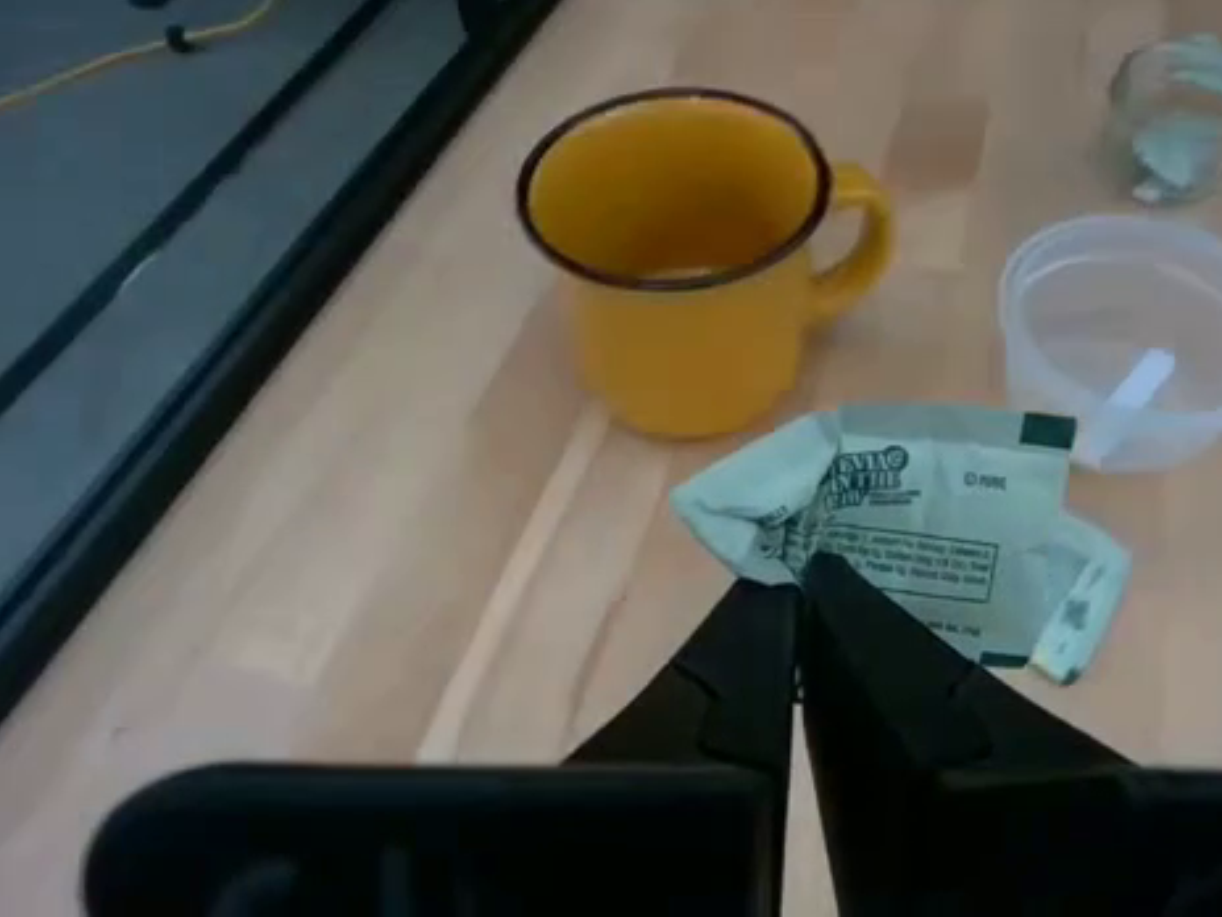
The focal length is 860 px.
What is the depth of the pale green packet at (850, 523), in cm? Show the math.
Real size ≈ 4.9 cm
Endpoints: (676, 507), (1043, 541)
Size in the image = sqrt((1043 - 676)^2 + (541 - 507)^2) = 369 px
Distance from the camera = focal length * real size / size in the image = 860 * 4.9 / 369 = 11.4 cm
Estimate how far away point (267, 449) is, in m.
0.36
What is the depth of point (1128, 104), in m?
0.40
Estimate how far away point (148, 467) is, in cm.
33.3
